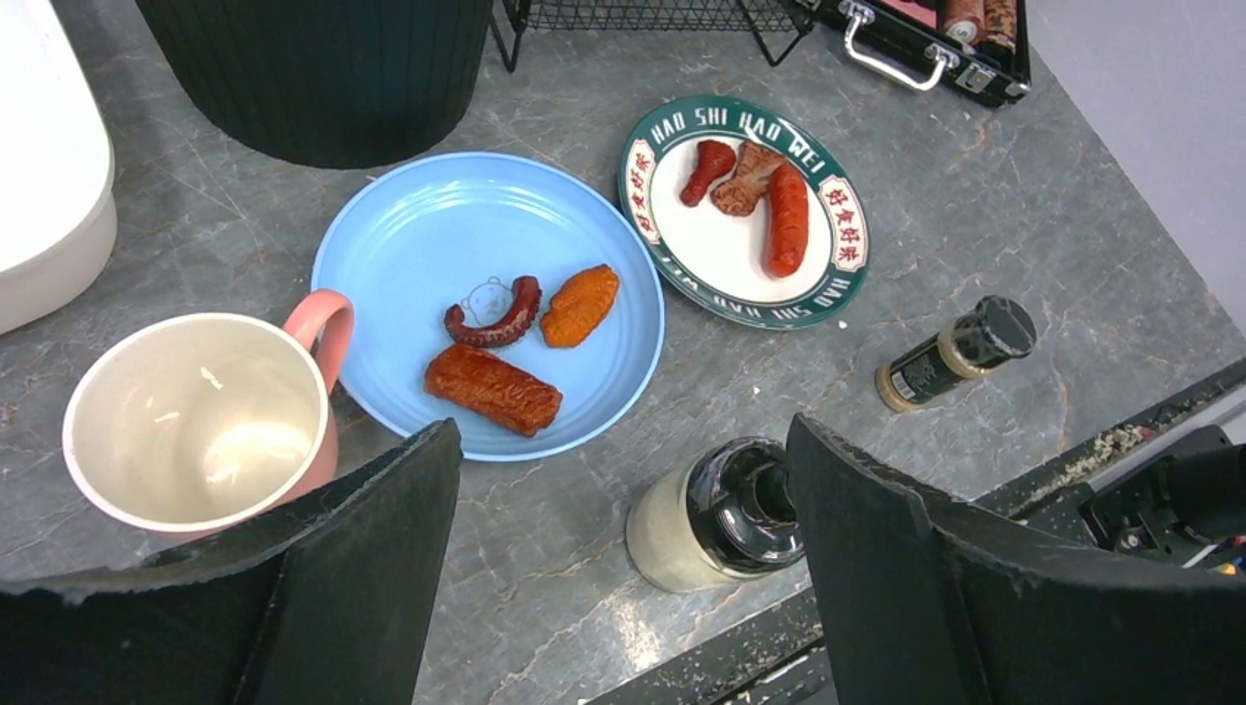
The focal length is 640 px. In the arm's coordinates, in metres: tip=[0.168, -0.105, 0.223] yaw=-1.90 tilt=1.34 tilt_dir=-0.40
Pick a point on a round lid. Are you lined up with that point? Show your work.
Round lid: at (53, 138)
Going straight down, the gripper lands at: (510, 560)
Gap right in the picture ≈ -0.221 m
Gap up in the picture ≈ 0.157 m
Picture right, in the arm's axes = (cos(yaw), sin(yaw)) = (cos(-1.90), sin(-1.90)) = (-0.323, -0.946)
Picture up, in the arm's axes = (-sin(yaw), cos(yaw)) = (0.946, -0.323)
Move = gap right × picture right + gap up × picture up = -0.221 × (-0.323, -0.946) + 0.157 × (0.946, -0.323) = (0.220, 0.158) m
New position = tip + move = (0.168, -0.105) + (0.220, 0.158) = (0.388, 0.053) m
Length of the move = √(0.220² + 0.158²) = 0.271 m
Lined up (within 0.02 m)? 0.271 ≥ 0.02, so no
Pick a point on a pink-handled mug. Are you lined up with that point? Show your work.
Pink-handled mug: at (200, 429)
Going straight down, the gripper lands at: (510, 560)
Gap right in the picture ≈ -0.146 m
Gap up in the picture ≈ 0.045 m
Picture right, in the arm's axes = (cos(yaw), sin(yaw)) = (cos(-1.90), sin(-1.90)) = (-0.323, -0.946)
Picture up, in the arm's axes = (-sin(yaw), cos(yaw)) = (0.946, -0.323)
Move = gap right × picture right + gap up × picture up = -0.146 × (-0.323, -0.946) + 0.045 × (0.946, -0.323) = (0.090, 0.124) m
New position = tip + move = (0.168, -0.105) + (0.090, 0.124) = (0.258, 0.019) m
Length of the move = √(0.090² + 0.124²) = 0.153 m
Lined up (within 0.02 m)? 0.153 ≥ 0.02, so no
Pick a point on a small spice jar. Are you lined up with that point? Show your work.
Small spice jar: at (988, 338)
Going straight down, the gripper lands at: (510, 560)
Gap right in the picture ≈ 0.253 m
Gap up in the picture ≈ 0.118 m
Picture right, in the arm's axes = (cos(yaw), sin(yaw)) = (cos(-1.90), sin(-1.90)) = (-0.323, -0.946)
Picture up, in the arm's axes = (-sin(yaw), cos(yaw)) = (0.946, -0.323)
Move = gap right × picture right + gap up × picture up = 0.253 × (-0.323, -0.946) + 0.118 × (0.946, -0.323) = (0.030, -0.277) m
New position = tip + move = (0.168, -0.105) + (0.030, -0.277) = (0.198, -0.382) m
Length of the move = √(0.030² + (-0.277)²) = 0.279 m
Lined up (within 0.02 m)? 0.279 ≥ 0.02, so no
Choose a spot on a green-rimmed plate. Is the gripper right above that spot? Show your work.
Green-rimmed plate: at (707, 243)
Going straight down, the gripper lands at: (510, 560)
Gap right in the picture ≈ 0.121 m
Gap up in the picture ≈ 0.221 m
Picture right, in the arm's axes = (cos(yaw), sin(yaw)) = (cos(-1.90), sin(-1.90)) = (-0.323, -0.946)
Picture up, in the arm's axes = (-sin(yaw), cos(yaw)) = (0.946, -0.323)
Move = gap right × picture right + gap up × picture up = 0.121 × (-0.323, -0.946) + 0.221 × (0.946, -0.323) = (0.170, -0.186) m
New position = tip + move = (0.168, -0.105) + (0.170, -0.186) = (0.338, -0.291) m
Length of the move = √(0.170² + (-0.186)²) = 0.252 m
Lined up (within 0.02 m)? 0.252 ≥ 0.02, so no
